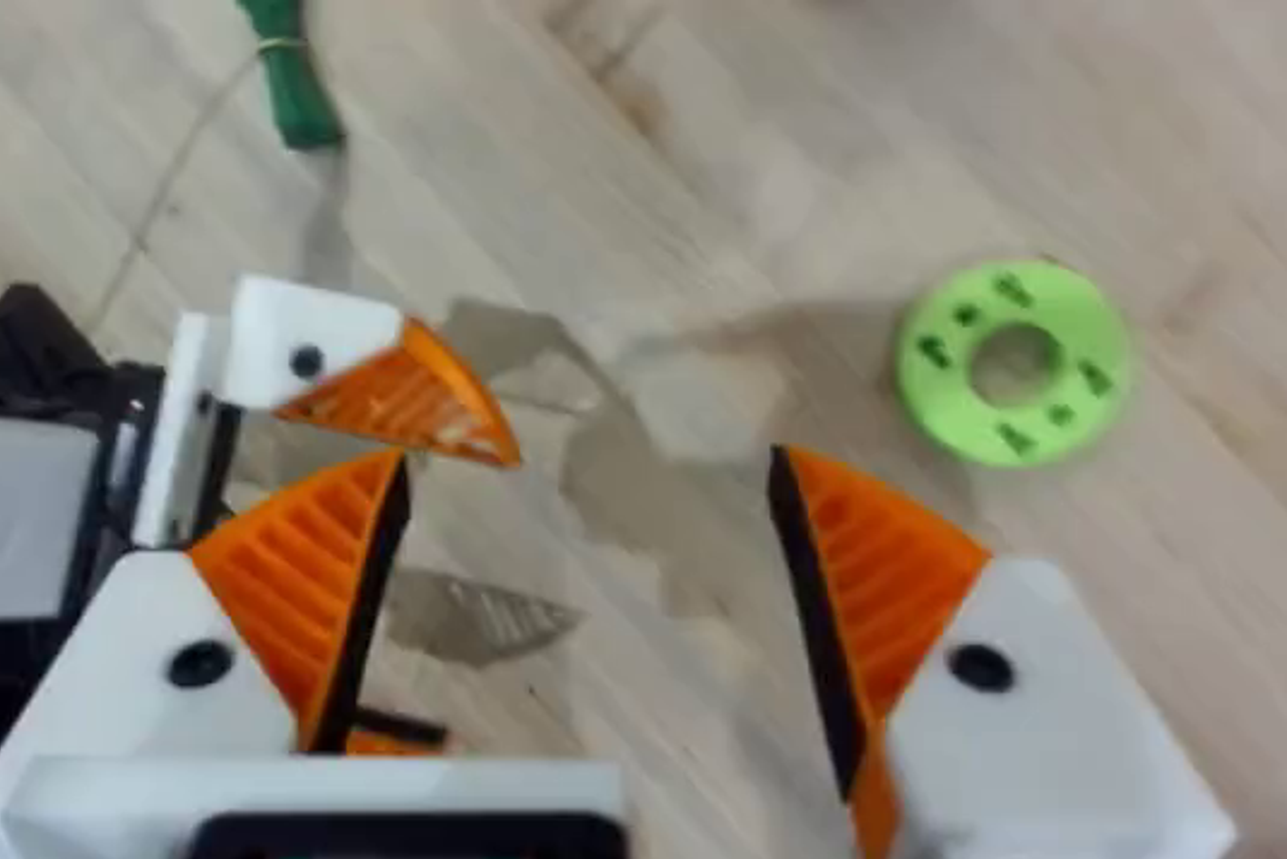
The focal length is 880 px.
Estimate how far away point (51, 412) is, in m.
0.282
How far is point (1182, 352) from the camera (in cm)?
37.2
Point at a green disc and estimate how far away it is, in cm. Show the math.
Position in the image: (999, 297)
Endpoints: (1015, 261), (1015, 465)
Size in pixels = 465 - 261 = 204 px
Real size ≈ 8.6 cm
Depth = focal length × real size / size in pixels = 880 × 8.6 / 204 = 37.1 cm
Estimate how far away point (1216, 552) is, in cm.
37.8
